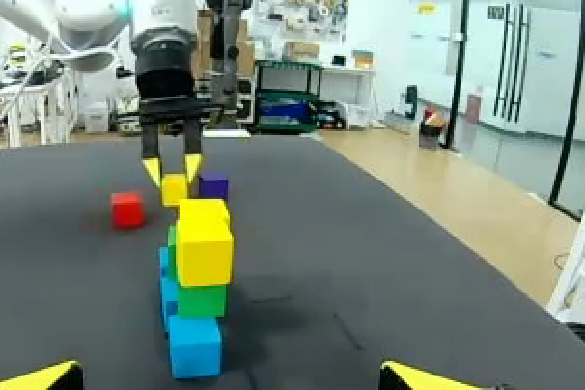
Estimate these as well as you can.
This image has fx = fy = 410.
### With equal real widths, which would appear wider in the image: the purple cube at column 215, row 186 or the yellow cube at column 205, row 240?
The yellow cube.

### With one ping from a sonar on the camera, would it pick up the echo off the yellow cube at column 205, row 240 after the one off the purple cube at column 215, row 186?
No.

